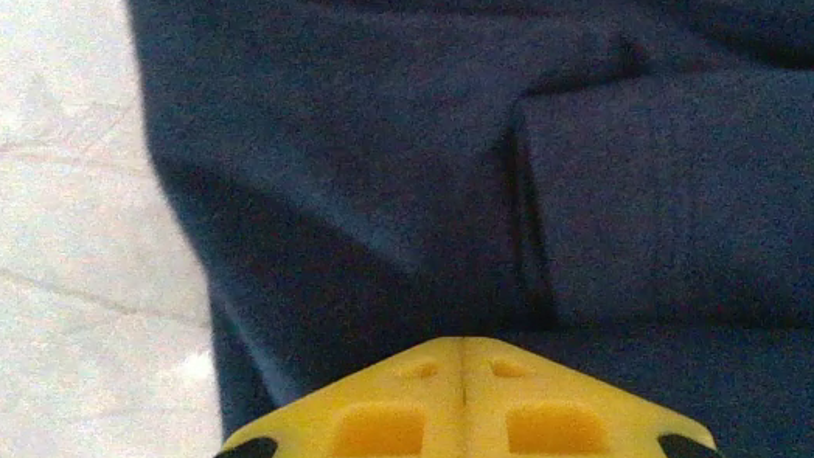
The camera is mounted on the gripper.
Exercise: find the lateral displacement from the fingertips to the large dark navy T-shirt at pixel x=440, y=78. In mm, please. Left by 4 mm
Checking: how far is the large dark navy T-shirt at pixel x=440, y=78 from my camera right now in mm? 95 mm
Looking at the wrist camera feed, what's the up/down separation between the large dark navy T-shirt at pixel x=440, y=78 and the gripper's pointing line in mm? Up by 39 mm
